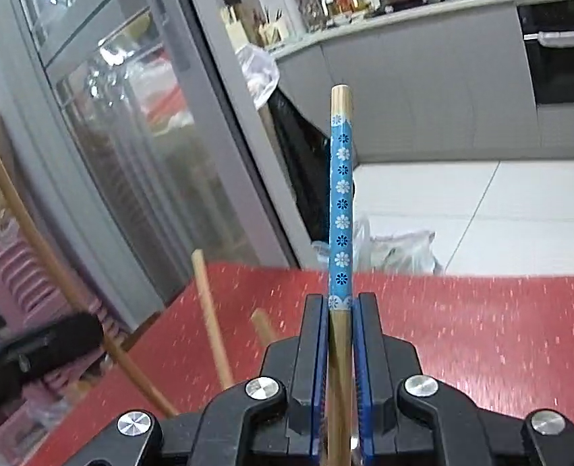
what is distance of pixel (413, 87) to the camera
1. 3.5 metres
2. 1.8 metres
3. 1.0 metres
2

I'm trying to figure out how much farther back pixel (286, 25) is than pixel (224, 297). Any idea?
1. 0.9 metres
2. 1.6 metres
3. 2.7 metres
2

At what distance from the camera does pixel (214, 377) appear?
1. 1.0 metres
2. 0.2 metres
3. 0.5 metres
3

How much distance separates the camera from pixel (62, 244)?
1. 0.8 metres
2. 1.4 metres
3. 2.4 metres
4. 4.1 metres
2

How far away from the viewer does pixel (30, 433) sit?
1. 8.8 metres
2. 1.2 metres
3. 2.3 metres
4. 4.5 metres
2

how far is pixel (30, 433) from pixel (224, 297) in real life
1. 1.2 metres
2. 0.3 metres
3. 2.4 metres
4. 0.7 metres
1

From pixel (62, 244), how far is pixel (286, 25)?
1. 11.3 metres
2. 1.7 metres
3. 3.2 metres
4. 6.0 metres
2

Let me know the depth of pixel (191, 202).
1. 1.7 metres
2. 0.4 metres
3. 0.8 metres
3

